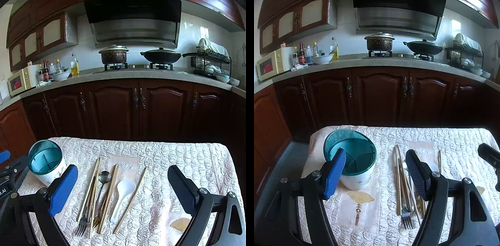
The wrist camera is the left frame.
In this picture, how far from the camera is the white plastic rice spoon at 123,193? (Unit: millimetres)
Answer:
296 mm
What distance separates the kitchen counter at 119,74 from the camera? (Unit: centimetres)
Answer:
72.5 cm
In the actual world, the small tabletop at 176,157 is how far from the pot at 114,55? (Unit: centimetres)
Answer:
84.5 cm
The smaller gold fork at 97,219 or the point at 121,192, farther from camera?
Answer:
the point at 121,192
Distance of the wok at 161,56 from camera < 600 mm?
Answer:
no
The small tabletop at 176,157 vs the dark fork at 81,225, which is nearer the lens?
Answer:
the dark fork
